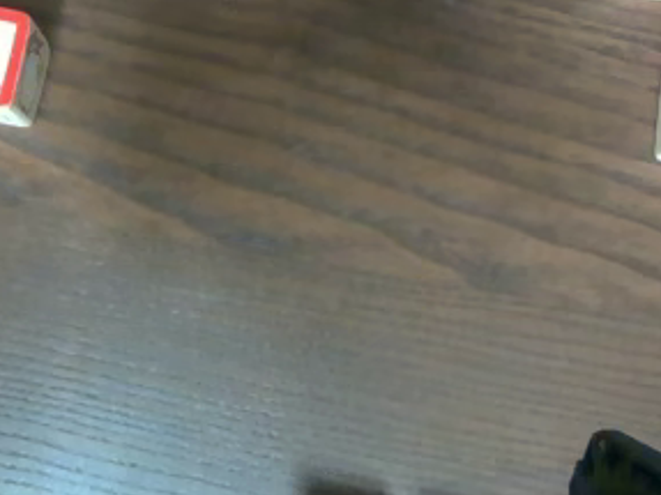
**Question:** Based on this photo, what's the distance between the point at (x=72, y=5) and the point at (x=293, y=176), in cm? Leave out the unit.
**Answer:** 9.5

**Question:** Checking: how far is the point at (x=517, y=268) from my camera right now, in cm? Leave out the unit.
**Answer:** 26.3

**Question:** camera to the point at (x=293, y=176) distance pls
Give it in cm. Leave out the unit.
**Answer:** 25.1

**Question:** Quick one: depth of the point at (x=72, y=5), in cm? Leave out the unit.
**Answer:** 24.1

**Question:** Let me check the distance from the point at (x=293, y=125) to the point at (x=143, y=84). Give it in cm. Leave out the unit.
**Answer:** 5.2

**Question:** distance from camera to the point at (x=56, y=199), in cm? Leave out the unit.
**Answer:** 23.8

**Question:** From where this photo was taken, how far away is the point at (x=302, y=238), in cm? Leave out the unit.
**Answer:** 25.1

